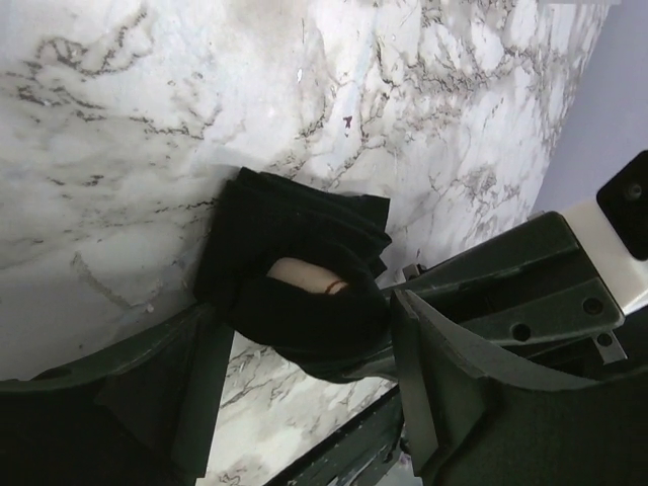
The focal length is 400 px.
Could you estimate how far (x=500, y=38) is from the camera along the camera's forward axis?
28.7 cm

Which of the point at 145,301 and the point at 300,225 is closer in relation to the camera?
the point at 145,301

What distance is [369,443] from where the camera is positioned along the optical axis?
37.3cm

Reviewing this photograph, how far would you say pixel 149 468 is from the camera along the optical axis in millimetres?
82

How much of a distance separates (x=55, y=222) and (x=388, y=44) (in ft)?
0.50

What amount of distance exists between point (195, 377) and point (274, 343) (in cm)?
3.3

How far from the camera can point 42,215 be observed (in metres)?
0.09

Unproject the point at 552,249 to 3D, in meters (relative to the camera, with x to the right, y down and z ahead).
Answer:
(0.109, 0.001, 0.190)

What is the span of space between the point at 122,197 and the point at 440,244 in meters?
0.28

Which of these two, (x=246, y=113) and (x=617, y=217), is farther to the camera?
(x=617, y=217)

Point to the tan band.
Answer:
(305, 276)

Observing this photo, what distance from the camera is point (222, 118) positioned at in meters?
0.12

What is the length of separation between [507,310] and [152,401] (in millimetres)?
152

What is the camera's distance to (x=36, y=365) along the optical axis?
105 millimetres

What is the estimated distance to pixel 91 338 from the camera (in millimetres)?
115

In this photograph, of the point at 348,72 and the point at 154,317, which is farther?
the point at 348,72

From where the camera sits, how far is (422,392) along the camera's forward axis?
105mm

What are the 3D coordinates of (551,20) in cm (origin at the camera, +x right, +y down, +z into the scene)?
(21.2, -21.5, 37.2)
